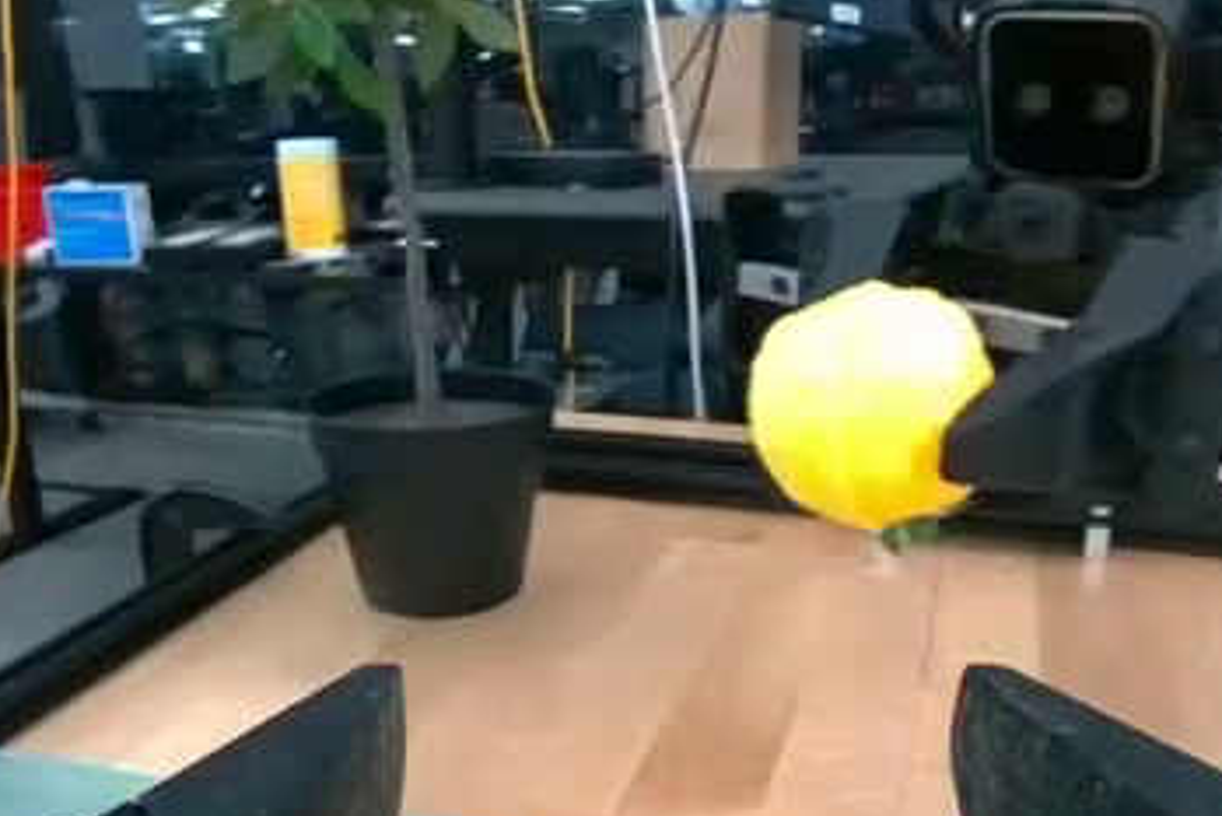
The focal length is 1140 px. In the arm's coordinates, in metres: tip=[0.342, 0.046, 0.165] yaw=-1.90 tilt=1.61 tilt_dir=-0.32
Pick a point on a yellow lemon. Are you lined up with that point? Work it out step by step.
Yellow lemon: at (873, 369)
Spot straight below the gripper: below the picture
Offset right in the picture ~ 0.046 m
Offset up in the picture ~ 0.122 m
Picture right, in the arm's axes = (cos(yaw), sin(yaw)) = (cos(-1.90), sin(-1.90)) = (-0.323, -0.946)
Picture up, in the arm's axes = (-sin(yaw), cos(yaw)) = (0.946, -0.323)
Move = offset right * picture right + offset up * picture up = 0.046 * (-0.323, -0.946) + 0.122 * (0.946, -0.323) = (0.101, -0.083) m
Goal = tip + move = (0.342, 0.046) + (0.101, -0.083) = (0.443, -0.037) m
Length of the move = sqrt(0.101**2 + (-0.083)**2) = 0.131 m
Lined up (within 0.02 m)? 0.131 >= 0.02, so no
